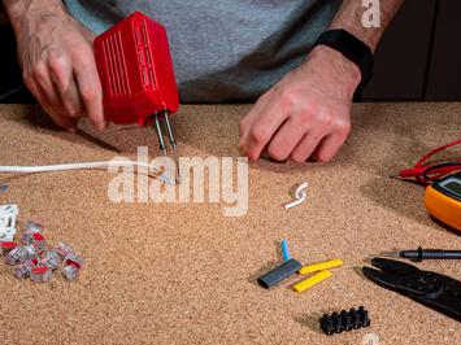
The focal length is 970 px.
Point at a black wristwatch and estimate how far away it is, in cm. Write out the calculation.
Pixel: (351, 53)
Opposite edges: (330, 30), (372, 77)
Size in pixels = sqrt((372 - 330)^2 + (77 - 30)^2) = 63 px
Physical size ≈ 6.8 cm
Depth = focal length * physical size / size in pixels = 970 * 6.8 / 63 = 104.7 cm
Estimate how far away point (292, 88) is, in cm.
97.8
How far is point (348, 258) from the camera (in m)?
0.835
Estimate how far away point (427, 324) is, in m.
0.768
